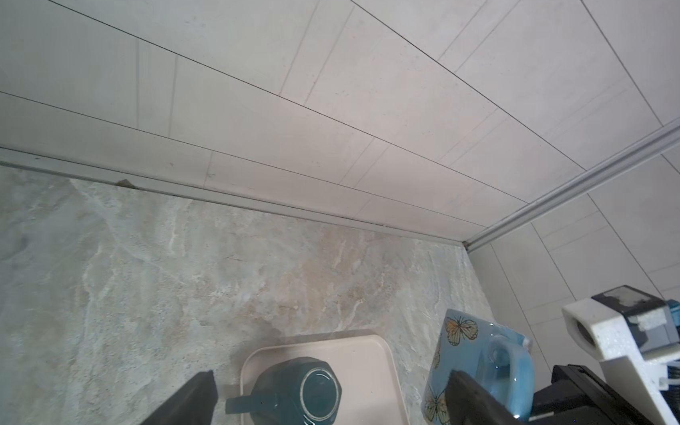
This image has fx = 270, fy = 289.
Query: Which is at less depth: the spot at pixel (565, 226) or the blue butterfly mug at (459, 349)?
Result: The blue butterfly mug at (459, 349)
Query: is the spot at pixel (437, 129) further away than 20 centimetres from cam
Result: Yep
